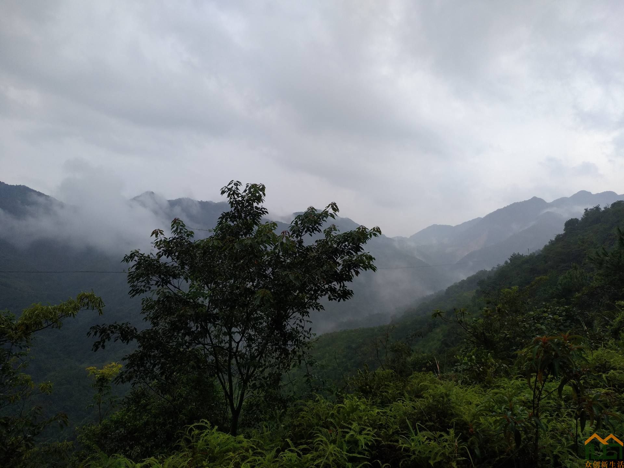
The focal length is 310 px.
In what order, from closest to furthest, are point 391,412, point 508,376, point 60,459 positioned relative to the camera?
point 391,412
point 508,376
point 60,459

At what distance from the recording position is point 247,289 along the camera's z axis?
546 cm

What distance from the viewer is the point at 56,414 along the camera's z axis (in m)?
6.81

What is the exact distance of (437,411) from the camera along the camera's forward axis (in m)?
3.33

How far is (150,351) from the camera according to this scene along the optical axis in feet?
18.9

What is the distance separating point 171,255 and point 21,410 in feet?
12.8

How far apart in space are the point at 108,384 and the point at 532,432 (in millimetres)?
14570

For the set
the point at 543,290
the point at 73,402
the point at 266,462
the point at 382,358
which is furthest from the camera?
the point at 73,402

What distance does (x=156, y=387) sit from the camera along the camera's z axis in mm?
7195

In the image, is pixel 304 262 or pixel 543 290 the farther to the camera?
pixel 543 290

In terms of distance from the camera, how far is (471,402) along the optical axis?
342 centimetres

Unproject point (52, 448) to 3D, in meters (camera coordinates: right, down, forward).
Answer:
(-7.26, 6.01, 8.67)

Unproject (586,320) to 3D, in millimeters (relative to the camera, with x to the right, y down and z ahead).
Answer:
(8448, 2669, 9555)

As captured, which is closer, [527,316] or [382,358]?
[527,316]

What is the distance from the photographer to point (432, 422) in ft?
10.5

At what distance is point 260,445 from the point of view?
3297 millimetres

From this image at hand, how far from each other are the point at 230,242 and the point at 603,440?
16.3 ft

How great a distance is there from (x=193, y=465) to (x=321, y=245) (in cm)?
390

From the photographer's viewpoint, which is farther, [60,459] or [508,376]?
[60,459]

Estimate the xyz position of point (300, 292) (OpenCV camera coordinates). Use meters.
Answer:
(-0.21, 1.07, 5.70)

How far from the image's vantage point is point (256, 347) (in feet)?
18.5

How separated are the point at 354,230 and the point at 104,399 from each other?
13341 mm

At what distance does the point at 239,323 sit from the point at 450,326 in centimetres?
4632
